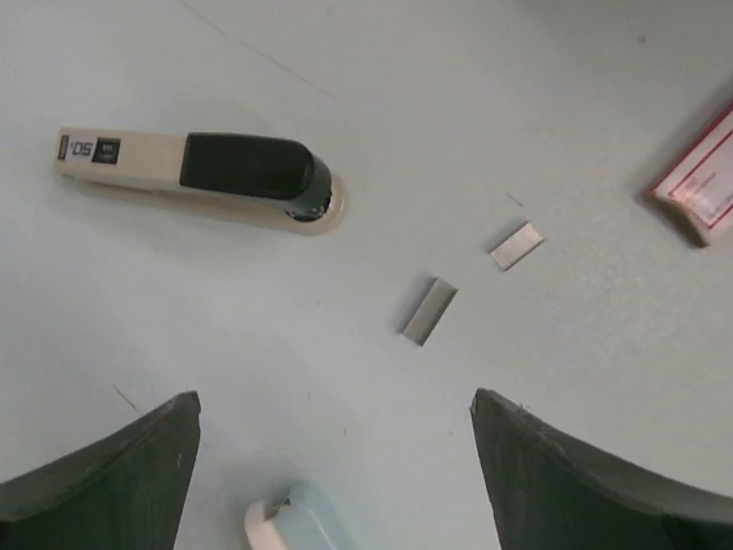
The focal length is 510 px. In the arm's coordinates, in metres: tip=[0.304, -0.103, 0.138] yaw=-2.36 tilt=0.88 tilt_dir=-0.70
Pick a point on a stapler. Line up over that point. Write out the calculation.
Stapler: at (260, 180)
Going straight down, the gripper lands at: (364, 339)
Offset right in the picture: about -0.039 m
Offset up in the picture: about 0.071 m
Picture right, in the arm's axes = (cos(yaw), sin(yaw)) = (cos(-2.36), sin(-2.36)) = (-0.710, -0.704)
Picture up, in the arm's axes = (-sin(yaw), cos(yaw)) = (0.704, -0.710)
Move = offset right * picture right + offset up * picture up = -0.039 * (-0.710, -0.704) + 0.071 * (0.704, -0.710) = (0.078, -0.023) m
Target = tip + move = (0.304, -0.103) + (0.078, -0.023) = (0.382, -0.126) m
Distance to move = sqrt(0.078^2 + (-0.023)^2) = 0.081 m
Lined up to begin with (within 0.02 m)? 0.081 >= 0.02, so no
